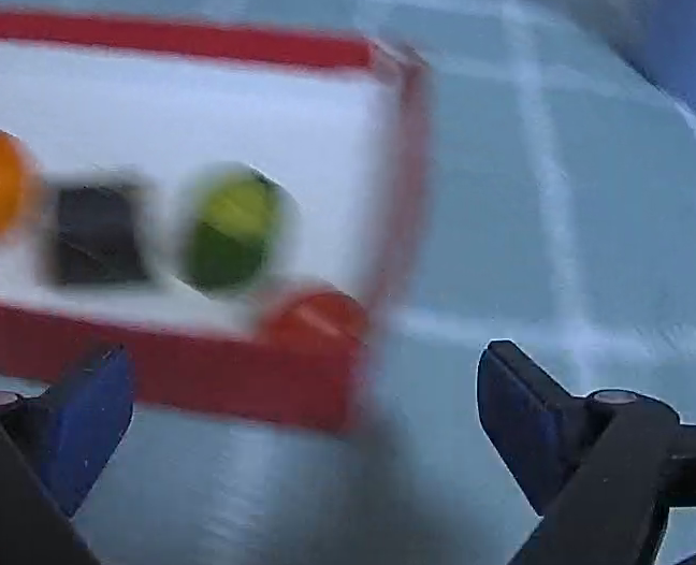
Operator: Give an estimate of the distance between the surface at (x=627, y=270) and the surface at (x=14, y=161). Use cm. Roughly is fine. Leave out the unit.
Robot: 21
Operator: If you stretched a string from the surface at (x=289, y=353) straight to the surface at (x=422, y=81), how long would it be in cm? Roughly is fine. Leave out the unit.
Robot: 15
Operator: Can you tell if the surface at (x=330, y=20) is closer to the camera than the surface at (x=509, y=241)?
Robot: no
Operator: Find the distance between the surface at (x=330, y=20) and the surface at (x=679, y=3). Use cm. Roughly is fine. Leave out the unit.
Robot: 20
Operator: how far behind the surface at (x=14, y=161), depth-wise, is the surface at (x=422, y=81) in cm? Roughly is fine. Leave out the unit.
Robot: 6
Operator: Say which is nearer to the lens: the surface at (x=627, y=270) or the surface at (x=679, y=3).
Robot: surface at (x=627, y=270)
